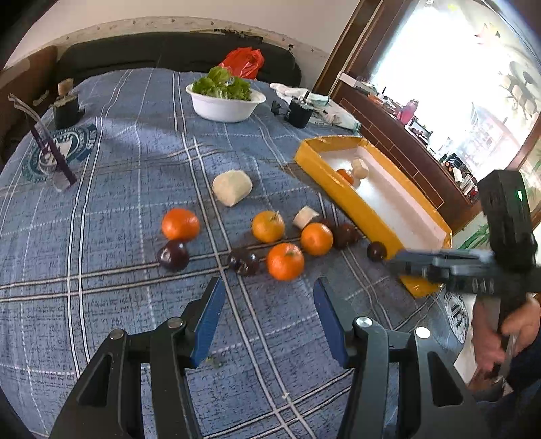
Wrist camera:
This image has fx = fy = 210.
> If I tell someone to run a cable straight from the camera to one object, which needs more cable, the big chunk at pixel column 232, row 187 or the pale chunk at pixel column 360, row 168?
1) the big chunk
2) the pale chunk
2
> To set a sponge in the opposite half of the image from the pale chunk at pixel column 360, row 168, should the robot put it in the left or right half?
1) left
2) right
1
